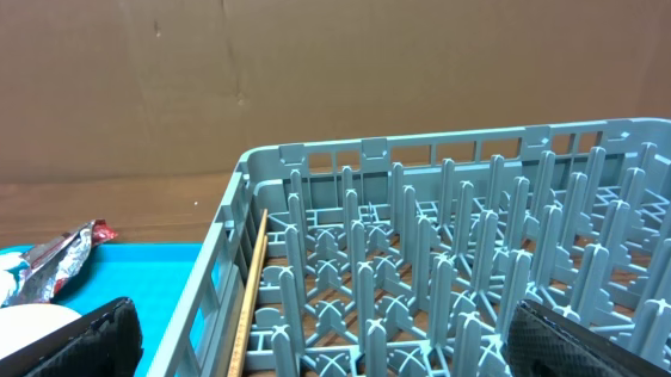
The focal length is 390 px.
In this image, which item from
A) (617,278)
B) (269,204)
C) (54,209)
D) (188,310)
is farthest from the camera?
(54,209)

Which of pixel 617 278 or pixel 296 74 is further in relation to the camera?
pixel 296 74

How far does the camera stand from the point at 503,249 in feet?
1.20

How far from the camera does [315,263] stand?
0.39 metres

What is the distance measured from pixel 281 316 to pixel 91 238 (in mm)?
252

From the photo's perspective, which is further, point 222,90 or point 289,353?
point 222,90

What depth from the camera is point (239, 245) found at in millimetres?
341

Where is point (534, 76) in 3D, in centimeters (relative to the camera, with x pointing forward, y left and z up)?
(55.6, -28.4, 16.0)

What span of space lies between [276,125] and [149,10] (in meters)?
0.24

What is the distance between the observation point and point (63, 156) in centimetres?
62.0

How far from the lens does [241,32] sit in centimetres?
53.0

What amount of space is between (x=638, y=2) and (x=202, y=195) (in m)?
0.65

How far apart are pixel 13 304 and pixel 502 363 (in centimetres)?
41.0

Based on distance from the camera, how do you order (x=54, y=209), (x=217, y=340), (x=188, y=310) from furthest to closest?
(x=54, y=209)
(x=217, y=340)
(x=188, y=310)

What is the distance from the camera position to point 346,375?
25.6 cm

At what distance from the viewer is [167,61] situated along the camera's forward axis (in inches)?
21.58

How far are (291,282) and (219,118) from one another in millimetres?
402

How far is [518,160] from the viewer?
440 millimetres

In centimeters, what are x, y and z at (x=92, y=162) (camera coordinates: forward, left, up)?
(62.5, 40.3, 4.3)

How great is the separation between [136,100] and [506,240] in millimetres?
540

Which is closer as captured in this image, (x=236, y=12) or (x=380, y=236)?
(x=380, y=236)

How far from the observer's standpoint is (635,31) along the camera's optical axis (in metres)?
0.53

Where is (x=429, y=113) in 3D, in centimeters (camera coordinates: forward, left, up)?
(58.3, -14.0, 11.2)
